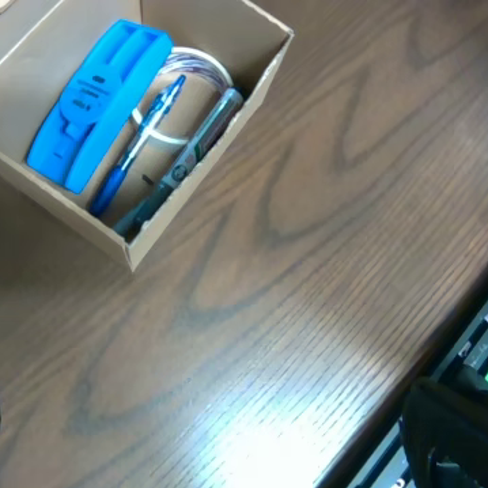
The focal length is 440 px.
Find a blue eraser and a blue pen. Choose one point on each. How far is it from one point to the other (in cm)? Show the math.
Blue eraser: pixel (103, 93), depth ≈ 33.9 cm
Blue pen: pixel (161, 106), depth ≈ 36.6 cm
Gap across the image ≈ 4.2 cm
Depth gap = 36.6 − 33.9 = 2.7 cm
Straight-line distance = √(gap across the image² + depth gap²) = √(4.2² + 2.7²) = 5.0 cm
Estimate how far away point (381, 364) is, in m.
0.357
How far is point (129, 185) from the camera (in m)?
0.370
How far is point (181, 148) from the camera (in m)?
0.380
